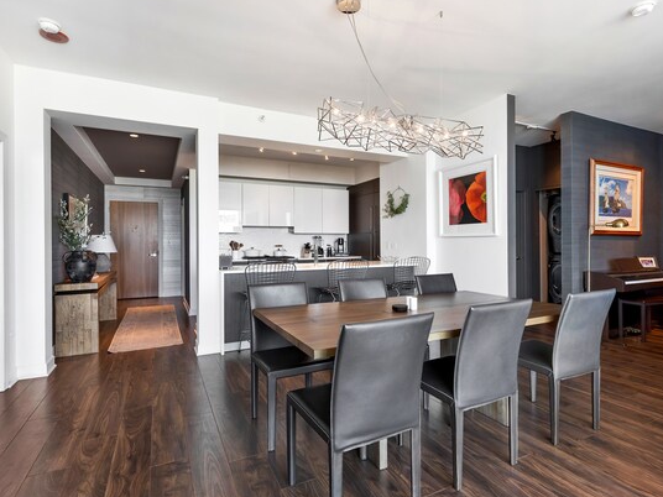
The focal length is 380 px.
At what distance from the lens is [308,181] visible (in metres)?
7.03

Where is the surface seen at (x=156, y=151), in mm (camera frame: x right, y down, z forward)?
(-2556, -1418, 5652)

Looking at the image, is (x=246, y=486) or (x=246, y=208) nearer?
(x=246, y=486)

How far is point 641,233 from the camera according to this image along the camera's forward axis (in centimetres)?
519

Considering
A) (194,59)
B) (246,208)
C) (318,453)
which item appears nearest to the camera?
(318,453)

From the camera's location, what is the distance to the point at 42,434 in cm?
234

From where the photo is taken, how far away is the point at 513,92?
4.01 metres

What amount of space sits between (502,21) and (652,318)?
513cm

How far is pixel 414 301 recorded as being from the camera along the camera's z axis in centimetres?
255

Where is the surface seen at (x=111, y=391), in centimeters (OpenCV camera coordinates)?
(-171, 112, 301)

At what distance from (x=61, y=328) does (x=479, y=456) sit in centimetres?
410

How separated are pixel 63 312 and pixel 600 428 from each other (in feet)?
15.6

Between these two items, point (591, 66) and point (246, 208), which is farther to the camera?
point (246, 208)

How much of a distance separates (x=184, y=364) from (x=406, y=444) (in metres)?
2.38

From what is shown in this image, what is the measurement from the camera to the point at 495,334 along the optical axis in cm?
183

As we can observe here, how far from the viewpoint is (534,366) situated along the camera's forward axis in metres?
2.26

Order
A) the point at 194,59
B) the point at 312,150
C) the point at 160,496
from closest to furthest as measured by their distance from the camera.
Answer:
the point at 160,496, the point at 194,59, the point at 312,150

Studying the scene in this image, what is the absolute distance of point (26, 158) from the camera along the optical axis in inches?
133

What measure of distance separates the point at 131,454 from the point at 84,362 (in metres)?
2.11

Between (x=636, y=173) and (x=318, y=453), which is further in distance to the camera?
(x=636, y=173)

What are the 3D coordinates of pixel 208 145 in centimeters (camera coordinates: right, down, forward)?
(-129, -108, 406)

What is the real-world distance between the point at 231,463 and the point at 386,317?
113 cm

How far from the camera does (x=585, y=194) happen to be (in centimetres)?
461
